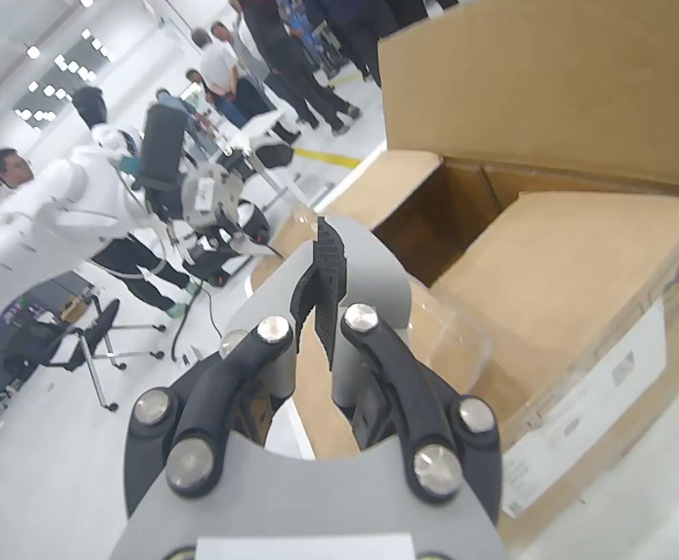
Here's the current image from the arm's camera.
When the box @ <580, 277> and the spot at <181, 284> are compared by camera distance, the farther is the spot at <181, 284>.
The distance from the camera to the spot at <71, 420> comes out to 2.44 m.
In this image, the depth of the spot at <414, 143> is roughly 0.34 m.
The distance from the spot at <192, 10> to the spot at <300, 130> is 3.65 m.
